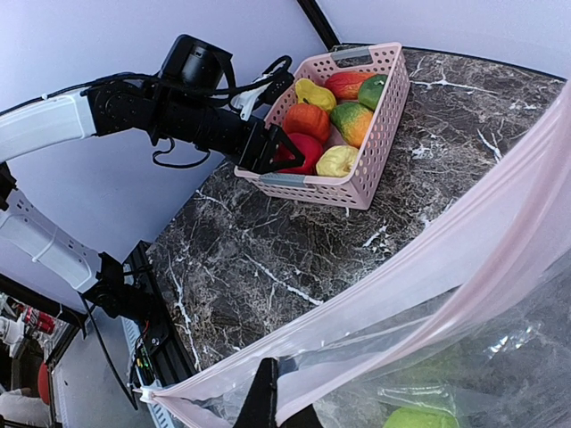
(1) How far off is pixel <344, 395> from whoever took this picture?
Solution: 28.7 cm
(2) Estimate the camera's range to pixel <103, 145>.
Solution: 56.1 cm
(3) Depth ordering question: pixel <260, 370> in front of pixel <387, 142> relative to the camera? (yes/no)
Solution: yes
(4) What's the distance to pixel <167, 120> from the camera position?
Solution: 32.7 cm
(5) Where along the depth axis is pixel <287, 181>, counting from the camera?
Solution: 39.2 cm
